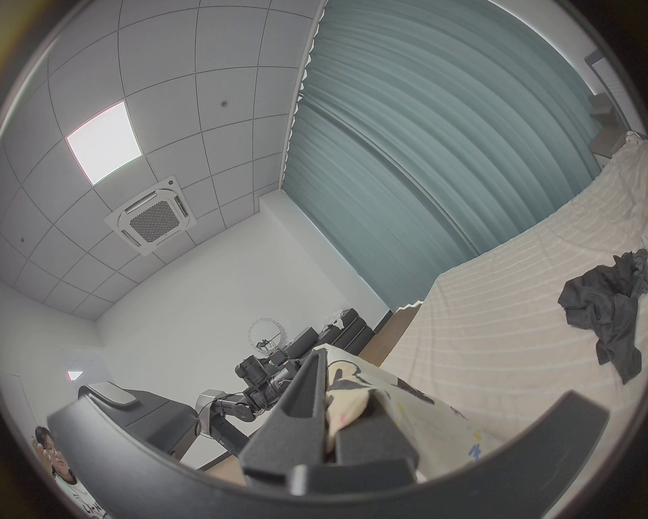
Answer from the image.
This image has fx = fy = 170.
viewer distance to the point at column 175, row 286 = 2.22 m.
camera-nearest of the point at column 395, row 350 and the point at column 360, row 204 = The point at column 395, row 350.
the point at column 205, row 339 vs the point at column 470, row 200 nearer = The point at column 470, row 200.
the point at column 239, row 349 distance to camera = 2.18 m.
